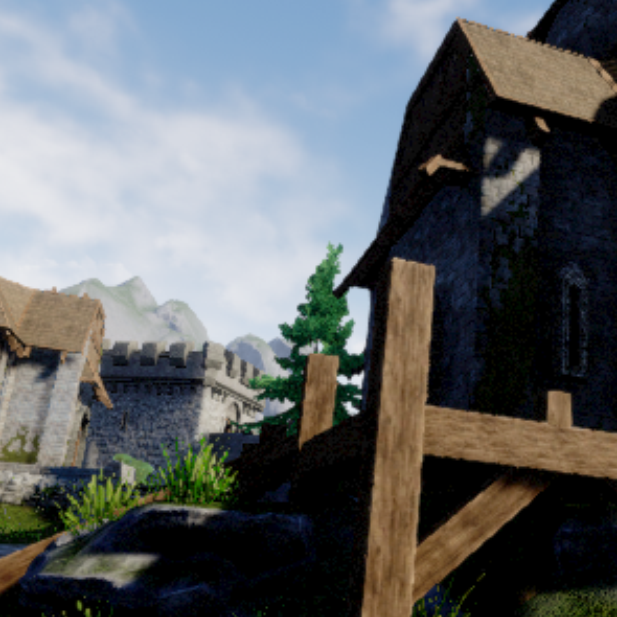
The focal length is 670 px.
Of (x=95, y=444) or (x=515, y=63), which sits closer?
(x=515, y=63)

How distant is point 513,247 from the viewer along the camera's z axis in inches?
402

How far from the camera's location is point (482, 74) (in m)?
11.4

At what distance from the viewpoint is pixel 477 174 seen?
10.7m

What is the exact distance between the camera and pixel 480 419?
4560 millimetres

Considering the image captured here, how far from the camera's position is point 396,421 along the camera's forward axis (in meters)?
4.42

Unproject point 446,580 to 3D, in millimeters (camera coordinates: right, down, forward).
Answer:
(1499, 2925, 6864)

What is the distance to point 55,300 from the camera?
34.1m

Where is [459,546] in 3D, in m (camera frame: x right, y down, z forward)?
(1.04, 1.63, 4.37)

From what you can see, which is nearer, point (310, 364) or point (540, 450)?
point (540, 450)

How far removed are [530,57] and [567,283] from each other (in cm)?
507

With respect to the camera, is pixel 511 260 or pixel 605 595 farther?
pixel 511 260

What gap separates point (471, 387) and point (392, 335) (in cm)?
524

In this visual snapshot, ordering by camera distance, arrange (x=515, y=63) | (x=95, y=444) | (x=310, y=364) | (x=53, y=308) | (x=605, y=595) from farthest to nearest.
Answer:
(x=95, y=444), (x=53, y=308), (x=515, y=63), (x=310, y=364), (x=605, y=595)

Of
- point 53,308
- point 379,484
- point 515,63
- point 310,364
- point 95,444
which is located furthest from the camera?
point 95,444

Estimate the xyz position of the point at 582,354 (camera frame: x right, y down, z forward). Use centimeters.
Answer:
(430, 74, 1002)

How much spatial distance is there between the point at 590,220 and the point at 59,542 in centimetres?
925

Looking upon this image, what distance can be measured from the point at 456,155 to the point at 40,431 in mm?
25835

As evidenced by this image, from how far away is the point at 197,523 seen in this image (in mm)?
6301

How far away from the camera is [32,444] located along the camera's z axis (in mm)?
30786

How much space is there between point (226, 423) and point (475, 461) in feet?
176

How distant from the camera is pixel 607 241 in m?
10.8

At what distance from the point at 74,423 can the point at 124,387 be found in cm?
2245
